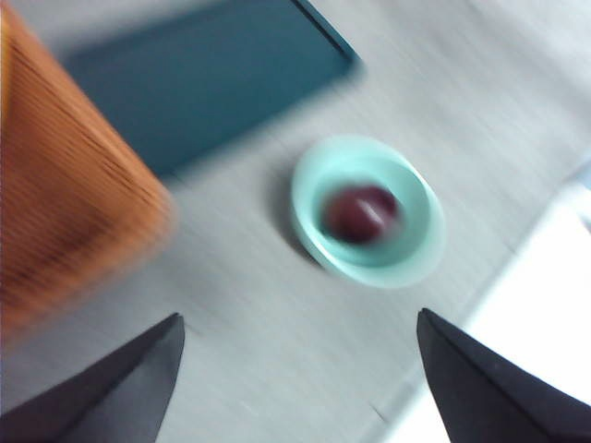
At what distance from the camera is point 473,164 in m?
0.454

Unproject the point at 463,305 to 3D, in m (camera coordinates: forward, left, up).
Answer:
(0.384, -0.146, -0.077)

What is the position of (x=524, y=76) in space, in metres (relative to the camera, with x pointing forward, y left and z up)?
(0.540, -0.284, 0.187)

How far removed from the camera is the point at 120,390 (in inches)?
3.43

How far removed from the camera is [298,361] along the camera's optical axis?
320 millimetres

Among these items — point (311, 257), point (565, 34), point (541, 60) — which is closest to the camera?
point (311, 257)

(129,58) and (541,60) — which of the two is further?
(541,60)

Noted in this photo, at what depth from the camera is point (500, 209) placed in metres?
0.441

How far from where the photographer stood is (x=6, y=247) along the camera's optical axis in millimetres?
281

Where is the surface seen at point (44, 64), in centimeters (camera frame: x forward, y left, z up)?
(28.3, 17.3, 10.7)

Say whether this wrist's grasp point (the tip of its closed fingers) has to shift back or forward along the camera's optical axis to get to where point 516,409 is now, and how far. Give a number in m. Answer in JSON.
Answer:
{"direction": "back", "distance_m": 0.049}

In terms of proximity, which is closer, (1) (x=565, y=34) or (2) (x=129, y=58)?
(2) (x=129, y=58)

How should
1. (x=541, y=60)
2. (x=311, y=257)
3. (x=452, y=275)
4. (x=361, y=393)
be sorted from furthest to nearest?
(x=541, y=60), (x=452, y=275), (x=311, y=257), (x=361, y=393)

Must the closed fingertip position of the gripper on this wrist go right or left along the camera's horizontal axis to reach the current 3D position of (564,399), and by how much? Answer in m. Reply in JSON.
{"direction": "right", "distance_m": 0.046}

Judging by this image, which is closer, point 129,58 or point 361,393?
point 361,393

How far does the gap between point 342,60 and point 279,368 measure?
31.9cm

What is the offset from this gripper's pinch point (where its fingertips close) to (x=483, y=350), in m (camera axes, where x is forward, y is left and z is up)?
(-0.028, -0.040, 0.001)

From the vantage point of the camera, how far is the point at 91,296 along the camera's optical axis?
292 mm

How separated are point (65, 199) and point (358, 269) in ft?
0.733

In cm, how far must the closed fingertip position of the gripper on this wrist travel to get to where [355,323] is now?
23.3

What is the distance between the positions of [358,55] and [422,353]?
41.1 centimetres

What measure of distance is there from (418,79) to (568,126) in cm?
21.3

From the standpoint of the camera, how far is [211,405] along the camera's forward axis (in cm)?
29.0

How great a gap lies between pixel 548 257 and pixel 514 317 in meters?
0.088

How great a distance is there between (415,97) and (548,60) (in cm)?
24.8

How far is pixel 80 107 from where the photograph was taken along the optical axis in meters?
0.278

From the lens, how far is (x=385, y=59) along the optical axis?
0.474m
